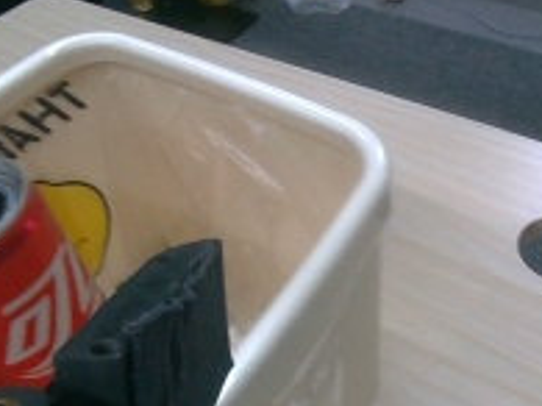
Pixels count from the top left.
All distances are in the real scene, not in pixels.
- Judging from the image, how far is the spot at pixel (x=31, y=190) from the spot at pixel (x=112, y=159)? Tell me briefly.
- approx 95 millimeters
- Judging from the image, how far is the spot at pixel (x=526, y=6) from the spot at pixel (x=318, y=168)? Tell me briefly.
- approx 1661 millimeters
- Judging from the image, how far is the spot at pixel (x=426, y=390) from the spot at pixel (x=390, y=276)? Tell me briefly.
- approx 73 millimeters
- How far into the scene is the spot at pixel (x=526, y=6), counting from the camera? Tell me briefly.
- Estimated at 1634 millimeters.
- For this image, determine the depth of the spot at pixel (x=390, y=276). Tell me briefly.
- Looks like 340 millimeters.
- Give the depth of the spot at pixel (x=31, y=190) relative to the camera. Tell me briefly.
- Approximately 203 millimeters.
